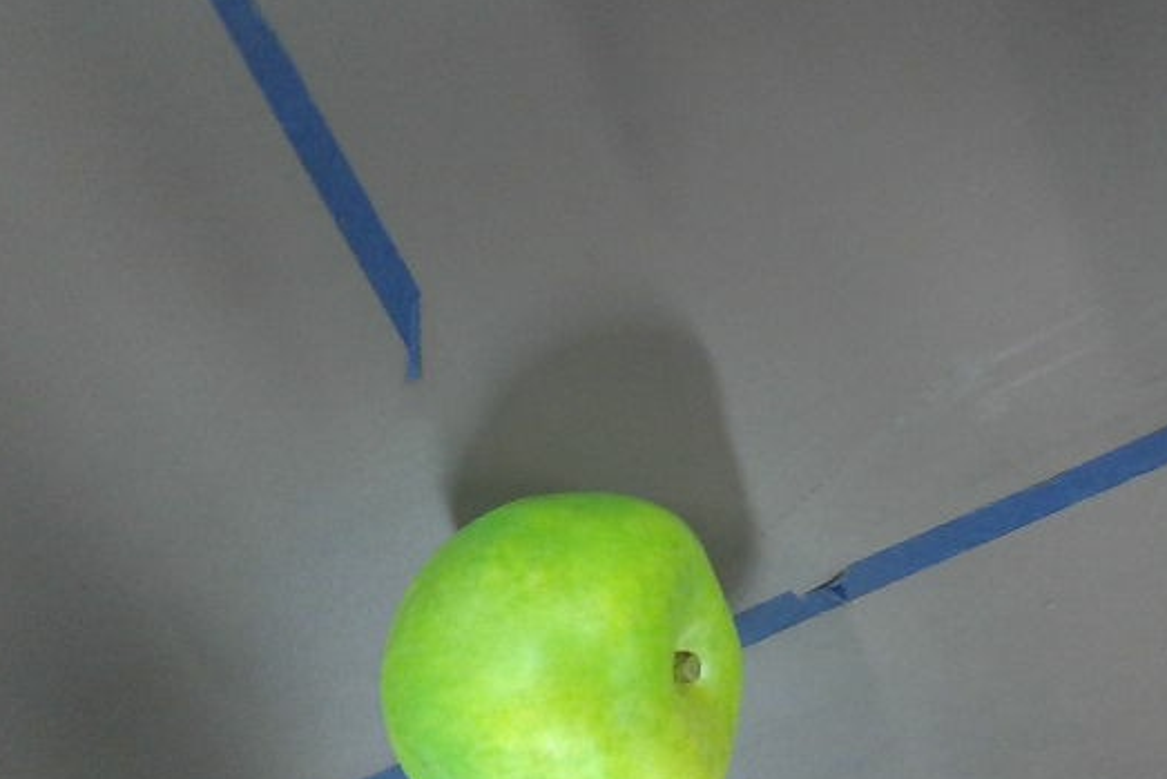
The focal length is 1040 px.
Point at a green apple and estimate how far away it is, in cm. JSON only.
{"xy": [563, 672], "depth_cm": 20.8}
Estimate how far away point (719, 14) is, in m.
0.23
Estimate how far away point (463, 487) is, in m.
0.27
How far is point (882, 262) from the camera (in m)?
0.25
